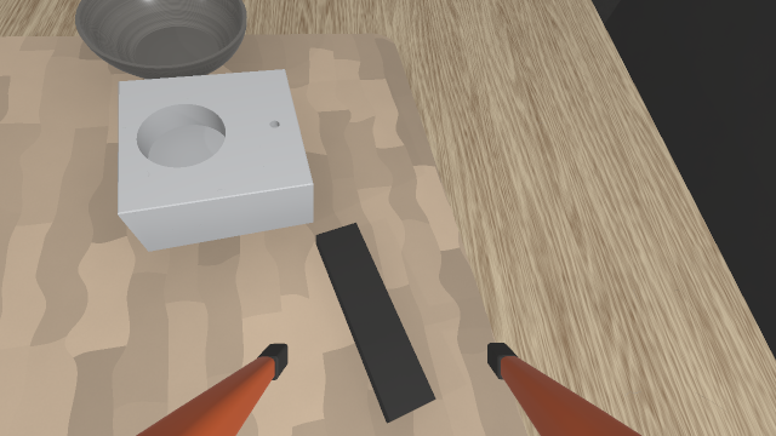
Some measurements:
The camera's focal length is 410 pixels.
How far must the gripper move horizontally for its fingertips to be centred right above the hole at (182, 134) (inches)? 5.3
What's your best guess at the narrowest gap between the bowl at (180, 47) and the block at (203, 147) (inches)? 0.6
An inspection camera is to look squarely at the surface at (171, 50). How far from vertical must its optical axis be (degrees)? 0
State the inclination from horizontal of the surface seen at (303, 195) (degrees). 90
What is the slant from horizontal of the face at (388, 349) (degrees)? 0
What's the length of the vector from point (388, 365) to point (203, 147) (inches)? 5.4
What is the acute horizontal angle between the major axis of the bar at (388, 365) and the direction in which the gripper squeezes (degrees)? 66
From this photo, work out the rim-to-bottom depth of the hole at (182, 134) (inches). 0.6
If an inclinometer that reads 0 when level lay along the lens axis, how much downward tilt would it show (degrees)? 59
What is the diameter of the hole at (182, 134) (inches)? 1.5
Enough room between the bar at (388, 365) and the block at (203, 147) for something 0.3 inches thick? yes
